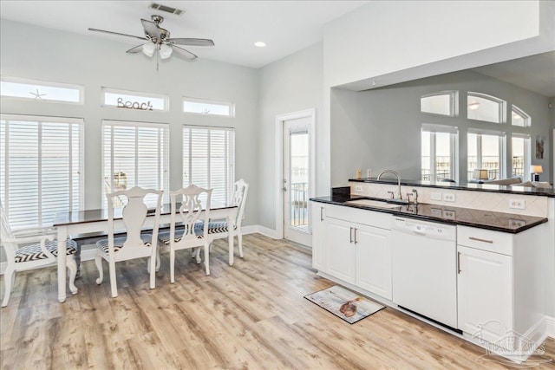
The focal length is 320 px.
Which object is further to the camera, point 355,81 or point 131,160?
point 131,160

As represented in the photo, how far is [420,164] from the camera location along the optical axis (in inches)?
230

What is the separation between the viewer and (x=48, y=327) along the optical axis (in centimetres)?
274

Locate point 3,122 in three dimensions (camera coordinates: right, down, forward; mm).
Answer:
(-3462, -788, 4051)

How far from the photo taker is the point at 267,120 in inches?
237

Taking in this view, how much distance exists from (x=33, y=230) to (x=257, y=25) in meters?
4.03

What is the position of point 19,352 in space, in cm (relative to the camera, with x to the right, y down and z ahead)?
(-191, 124, 238)

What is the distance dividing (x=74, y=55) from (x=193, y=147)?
2111 millimetres

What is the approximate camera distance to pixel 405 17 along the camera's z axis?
3.24 metres

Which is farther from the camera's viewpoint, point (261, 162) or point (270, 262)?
point (261, 162)

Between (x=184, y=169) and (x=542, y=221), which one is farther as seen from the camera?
(x=184, y=169)

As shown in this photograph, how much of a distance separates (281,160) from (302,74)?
1.49m

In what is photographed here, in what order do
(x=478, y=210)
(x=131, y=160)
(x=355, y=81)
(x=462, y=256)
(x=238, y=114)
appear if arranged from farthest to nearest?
1. (x=238, y=114)
2. (x=131, y=160)
3. (x=355, y=81)
4. (x=478, y=210)
5. (x=462, y=256)

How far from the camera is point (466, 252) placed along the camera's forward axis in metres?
2.43

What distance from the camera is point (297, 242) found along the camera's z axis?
5465mm

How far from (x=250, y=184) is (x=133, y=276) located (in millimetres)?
2810

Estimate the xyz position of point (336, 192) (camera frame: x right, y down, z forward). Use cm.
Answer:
(77, 10, 414)

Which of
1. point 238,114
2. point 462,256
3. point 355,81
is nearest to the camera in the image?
point 462,256

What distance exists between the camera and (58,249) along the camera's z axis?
324 centimetres

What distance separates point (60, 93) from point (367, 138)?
435cm

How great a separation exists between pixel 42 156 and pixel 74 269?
1832 mm

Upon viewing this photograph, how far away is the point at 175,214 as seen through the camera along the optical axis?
3814 millimetres

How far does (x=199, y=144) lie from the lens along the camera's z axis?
5.61 m
